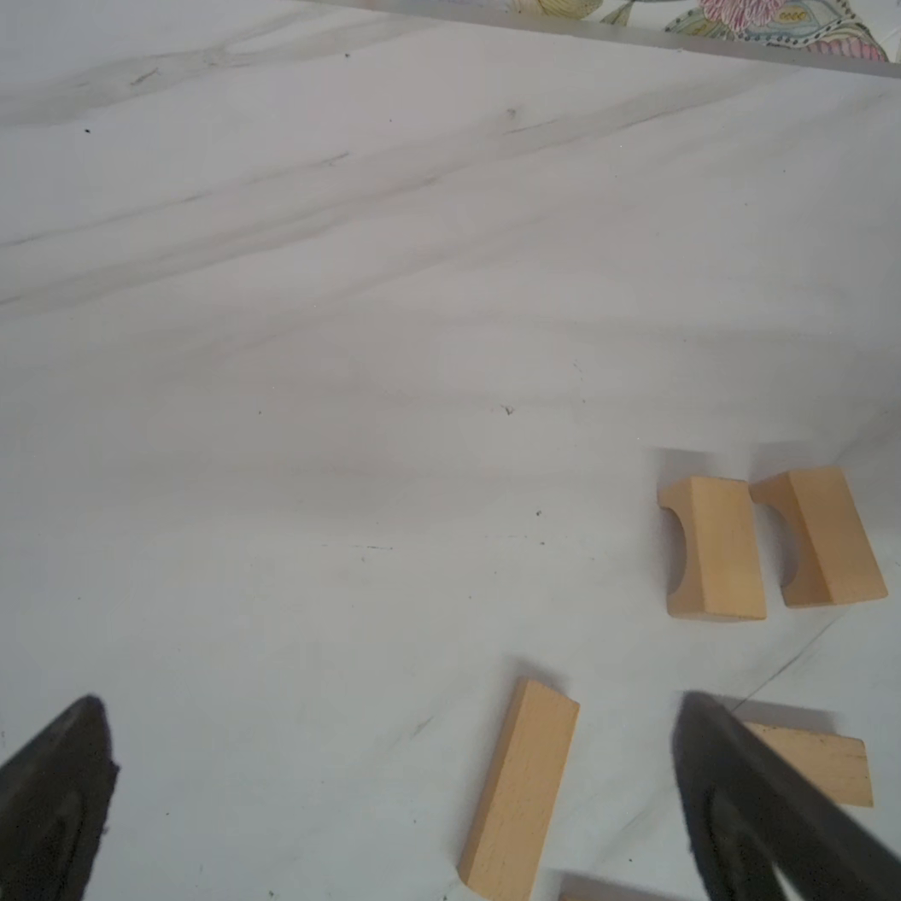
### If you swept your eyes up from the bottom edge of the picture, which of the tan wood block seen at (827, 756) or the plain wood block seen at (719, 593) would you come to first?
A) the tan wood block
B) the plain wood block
A

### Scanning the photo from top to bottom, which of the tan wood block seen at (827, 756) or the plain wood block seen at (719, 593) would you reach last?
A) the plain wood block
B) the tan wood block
B

